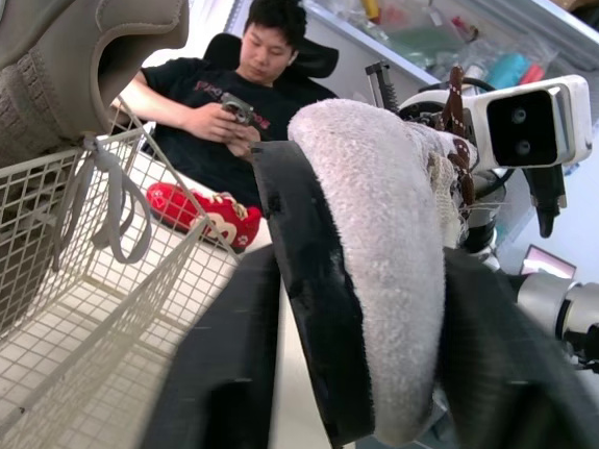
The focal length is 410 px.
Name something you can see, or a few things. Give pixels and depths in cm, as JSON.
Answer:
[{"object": "red shoe", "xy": [225, 218], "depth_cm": 59.2}, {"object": "seated person", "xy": [239, 90], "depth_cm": 119.6}]

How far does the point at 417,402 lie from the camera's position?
6.9 centimetres

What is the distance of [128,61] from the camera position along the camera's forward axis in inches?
9.42

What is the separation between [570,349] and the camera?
1.115 ft

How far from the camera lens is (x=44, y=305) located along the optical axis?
361 mm

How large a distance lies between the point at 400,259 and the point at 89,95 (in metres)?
0.201

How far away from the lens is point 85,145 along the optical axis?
233 millimetres

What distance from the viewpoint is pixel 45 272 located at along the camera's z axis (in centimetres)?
28.5

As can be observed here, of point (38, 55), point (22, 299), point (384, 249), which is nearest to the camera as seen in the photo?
point (384, 249)

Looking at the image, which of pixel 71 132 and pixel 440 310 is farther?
pixel 71 132

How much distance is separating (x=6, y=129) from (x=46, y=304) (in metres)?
0.210

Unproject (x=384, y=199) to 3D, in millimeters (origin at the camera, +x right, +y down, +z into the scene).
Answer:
(14, -4, 68)

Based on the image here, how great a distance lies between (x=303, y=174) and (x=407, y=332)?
0.033 meters

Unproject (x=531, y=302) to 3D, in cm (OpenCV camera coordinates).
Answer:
(21.4, 7.2, 36.9)

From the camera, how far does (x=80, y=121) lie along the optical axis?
0.215 m

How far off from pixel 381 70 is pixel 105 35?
0.154 metres

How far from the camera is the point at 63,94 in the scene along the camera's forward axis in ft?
0.665

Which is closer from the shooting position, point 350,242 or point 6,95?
point 350,242
